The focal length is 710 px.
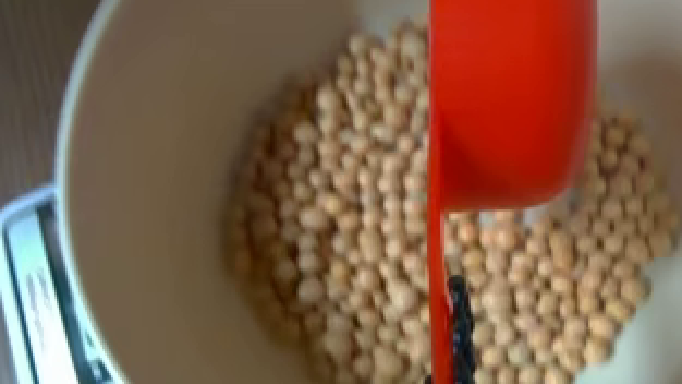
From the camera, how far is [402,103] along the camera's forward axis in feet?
0.68

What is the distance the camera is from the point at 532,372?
176 mm

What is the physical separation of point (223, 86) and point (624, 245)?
11.6 cm

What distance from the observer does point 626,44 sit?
19.1 centimetres

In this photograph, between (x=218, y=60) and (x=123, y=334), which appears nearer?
(x=123, y=334)

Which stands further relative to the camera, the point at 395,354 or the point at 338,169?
the point at 338,169

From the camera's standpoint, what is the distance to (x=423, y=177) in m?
0.20

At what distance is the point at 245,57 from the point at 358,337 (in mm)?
80

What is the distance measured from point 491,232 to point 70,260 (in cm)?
10.3

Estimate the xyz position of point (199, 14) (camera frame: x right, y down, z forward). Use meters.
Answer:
(-0.034, -0.043, 0.181)

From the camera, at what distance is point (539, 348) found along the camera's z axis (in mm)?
177

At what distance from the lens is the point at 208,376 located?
0.16m

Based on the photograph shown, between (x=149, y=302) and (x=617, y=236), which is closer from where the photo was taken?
(x=149, y=302)

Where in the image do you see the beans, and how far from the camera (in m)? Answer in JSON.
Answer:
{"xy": [404, 278], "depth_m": 0.191}

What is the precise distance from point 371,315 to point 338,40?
0.08 meters

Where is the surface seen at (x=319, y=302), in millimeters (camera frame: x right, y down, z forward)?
(-5, 30, 193)

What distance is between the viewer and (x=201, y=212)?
7.52 inches

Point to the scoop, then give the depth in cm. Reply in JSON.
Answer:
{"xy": [510, 46], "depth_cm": 11.2}

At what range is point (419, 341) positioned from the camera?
18.2 centimetres
